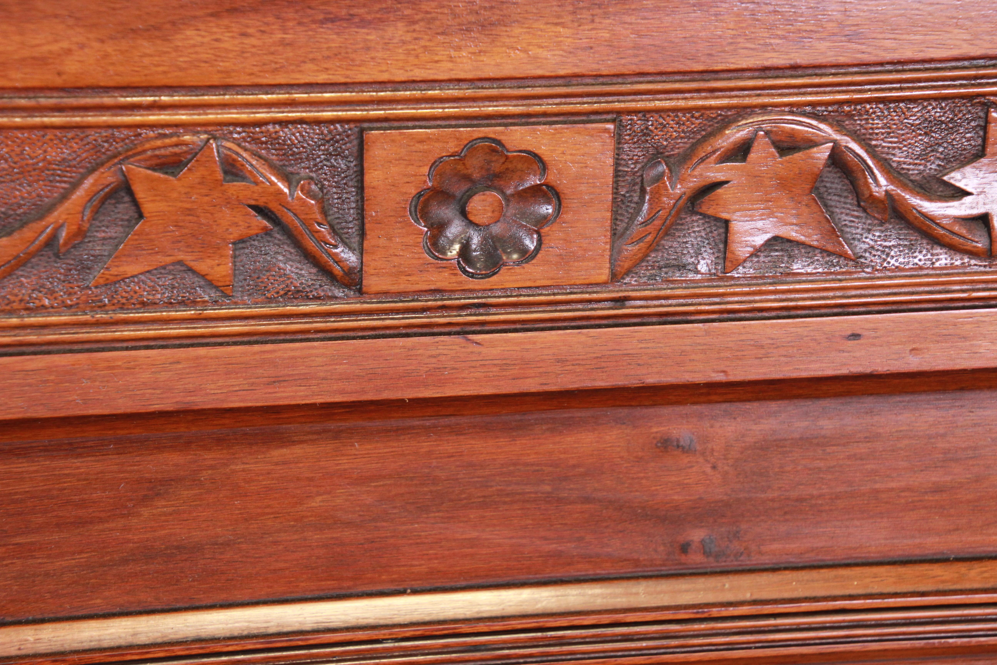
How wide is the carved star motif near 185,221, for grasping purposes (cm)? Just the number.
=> 5.8
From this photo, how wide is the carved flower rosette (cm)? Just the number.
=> 4.4
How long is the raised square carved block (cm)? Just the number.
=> 8.0
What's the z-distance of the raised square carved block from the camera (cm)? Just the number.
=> 34.4
